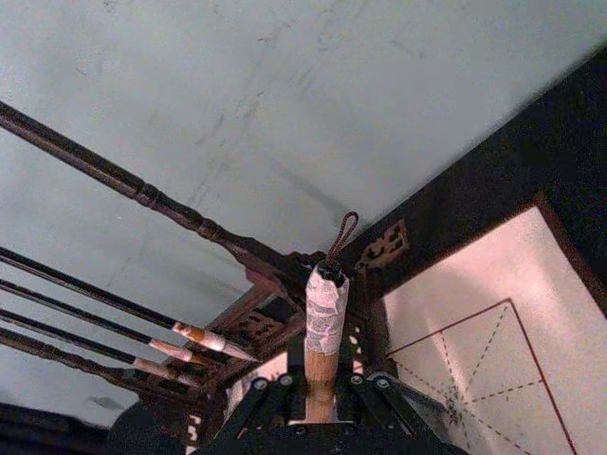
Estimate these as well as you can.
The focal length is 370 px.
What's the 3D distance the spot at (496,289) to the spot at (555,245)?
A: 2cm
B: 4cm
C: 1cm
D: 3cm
B
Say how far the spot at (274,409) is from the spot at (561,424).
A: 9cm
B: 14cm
B
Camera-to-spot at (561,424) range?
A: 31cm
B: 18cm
B
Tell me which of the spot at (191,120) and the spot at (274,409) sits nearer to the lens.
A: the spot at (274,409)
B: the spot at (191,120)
A
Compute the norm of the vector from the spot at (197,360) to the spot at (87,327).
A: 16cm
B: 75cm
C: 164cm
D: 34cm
D
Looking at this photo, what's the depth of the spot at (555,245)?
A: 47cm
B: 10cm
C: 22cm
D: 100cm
C
